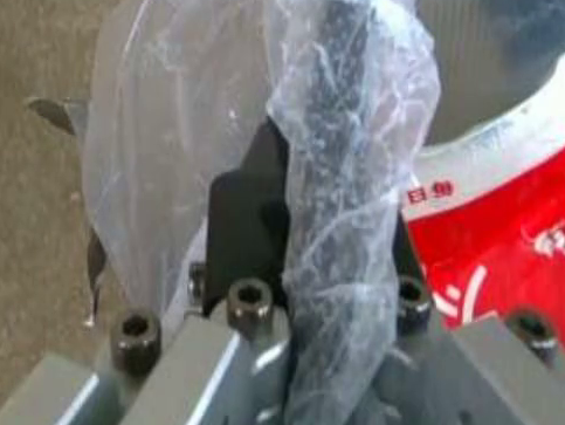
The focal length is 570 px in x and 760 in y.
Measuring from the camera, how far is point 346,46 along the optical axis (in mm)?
99

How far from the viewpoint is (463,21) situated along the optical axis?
0.197m

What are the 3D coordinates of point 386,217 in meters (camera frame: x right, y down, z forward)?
(0.018, 0.000, 0.101)

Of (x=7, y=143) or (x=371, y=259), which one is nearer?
(x=371, y=259)

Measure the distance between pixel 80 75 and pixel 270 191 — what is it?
1.174ft

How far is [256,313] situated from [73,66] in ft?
1.255

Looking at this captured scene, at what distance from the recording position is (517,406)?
79 mm

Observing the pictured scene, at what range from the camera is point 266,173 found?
0.399 feet

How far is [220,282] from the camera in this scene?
10.6 cm

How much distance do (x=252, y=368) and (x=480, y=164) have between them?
0.107 m

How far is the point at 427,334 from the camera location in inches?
4.05

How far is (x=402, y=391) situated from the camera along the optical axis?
0.101m

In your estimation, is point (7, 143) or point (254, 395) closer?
point (254, 395)

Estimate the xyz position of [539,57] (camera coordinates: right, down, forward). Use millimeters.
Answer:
(87, -40, 199)

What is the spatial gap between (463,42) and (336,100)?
116mm

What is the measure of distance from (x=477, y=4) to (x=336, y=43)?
114mm

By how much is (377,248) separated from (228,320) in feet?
0.089

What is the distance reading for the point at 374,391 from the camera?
4.11 inches

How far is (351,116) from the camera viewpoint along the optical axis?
0.100 m

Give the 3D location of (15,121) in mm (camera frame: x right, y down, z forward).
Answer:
(-198, -51, 409)
